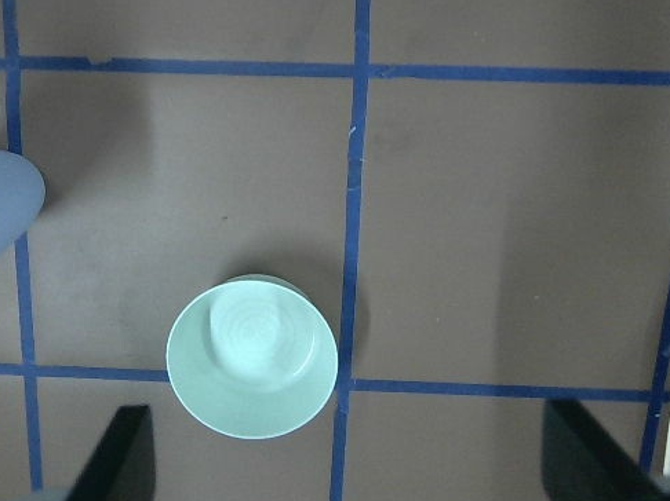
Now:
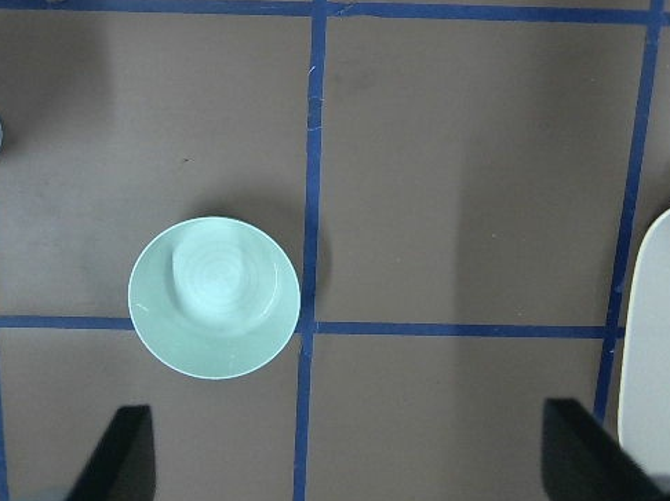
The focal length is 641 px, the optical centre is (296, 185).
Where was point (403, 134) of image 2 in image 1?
[444, 195]
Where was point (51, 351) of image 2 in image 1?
[90, 401]
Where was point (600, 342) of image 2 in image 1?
[645, 405]
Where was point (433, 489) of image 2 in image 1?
out of view
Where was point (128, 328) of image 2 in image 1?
[165, 381]
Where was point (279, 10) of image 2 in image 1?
[320, 72]
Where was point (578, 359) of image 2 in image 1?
[622, 423]
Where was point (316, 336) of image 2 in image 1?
[352, 393]
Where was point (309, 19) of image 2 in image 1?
[351, 81]
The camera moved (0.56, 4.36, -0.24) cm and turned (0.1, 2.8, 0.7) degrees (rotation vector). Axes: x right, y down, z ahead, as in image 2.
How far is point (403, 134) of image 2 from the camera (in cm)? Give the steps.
Same point in image 1: (444, 195)
Lens distortion: small
With the camera's turn undone = (444, 195) rotated by (-0.1, -2.8, -0.7) degrees = (411, 194)
Shift in y = 194 − 134 = 60 px
Pixels from centre = 194 − 185 = 9 px
Depth = (focal length × move down − pixels from centre × move ahead) / shift = (641 × 4.36 − 9 × (-0.24)) / 60 = (2794.76 − (-2.16)) / 60 = 2796.92 / 60 = 46.6 cm
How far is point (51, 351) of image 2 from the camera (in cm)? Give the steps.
Same point in image 1: (90, 401)
Lens distortion: small
With the camera's turn undone = (90, 401) rotated by (-0.1, -2.8, -0.7) degrees = (57, 409)
Shift in y = 409 − 351 = 58 px
Pixels from centre = 409 − 185 = 224 px
Depth = (focal length × move down − pixels from centre × move ahead) / shift = (641 × 4.36 − 224 × (-0.24)) / 58 = (2794.76 − (-53.76)) / 58 = 2848.52 / 58 = 49.1 cm
